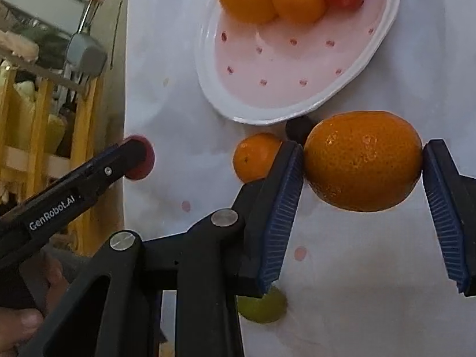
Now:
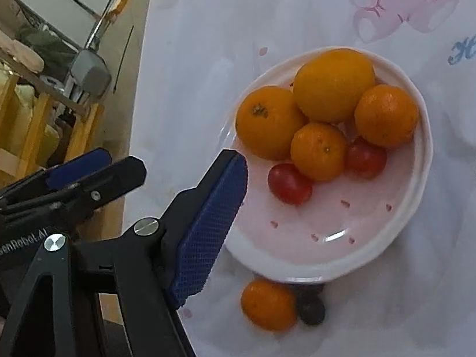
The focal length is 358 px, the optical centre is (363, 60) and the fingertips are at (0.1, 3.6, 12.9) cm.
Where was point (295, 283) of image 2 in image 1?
[284, 123]
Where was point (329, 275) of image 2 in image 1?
[315, 102]
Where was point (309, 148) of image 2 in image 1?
out of view
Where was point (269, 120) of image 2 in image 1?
out of view
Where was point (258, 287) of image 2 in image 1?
[249, 142]
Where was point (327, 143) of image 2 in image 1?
out of view
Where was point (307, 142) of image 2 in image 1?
out of view
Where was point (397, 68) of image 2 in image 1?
out of view
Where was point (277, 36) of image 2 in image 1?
out of view
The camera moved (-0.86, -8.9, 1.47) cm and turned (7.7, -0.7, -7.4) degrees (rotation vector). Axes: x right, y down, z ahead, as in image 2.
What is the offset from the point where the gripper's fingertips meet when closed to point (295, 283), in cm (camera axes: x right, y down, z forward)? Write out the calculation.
Same point in image 1: (284, 123)
Lens distortion: too large to triangulate
Depth ≈ 21.0 cm
Right of the camera ≈ -4.7 cm
Down from the camera ≈ 15.5 cm
From the fingertips = (right, down, depth) − fingertips = (-4.7, 15.5, 21.0) − (0.1, 3.6, 12.9) = (-4.8, 11.9, 8.1) cm
Would the fingertips close on that exact spot? no
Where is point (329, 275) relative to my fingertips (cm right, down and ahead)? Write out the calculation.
Same point in image 1: (315, 102)
Lens distortion: too large to triangulate
Depth ≈ 20.3 cm
Right of the camera ≈ -2.2 cm
Down from the camera ≈ 14.1 cm
From the fingertips = (right, down, depth) − fingertips = (-2.2, 14.1, 20.3) − (0.1, 3.6, 12.9) = (-2.3, 10.5, 7.4) cm
Would the fingertips close on that exact spot? no
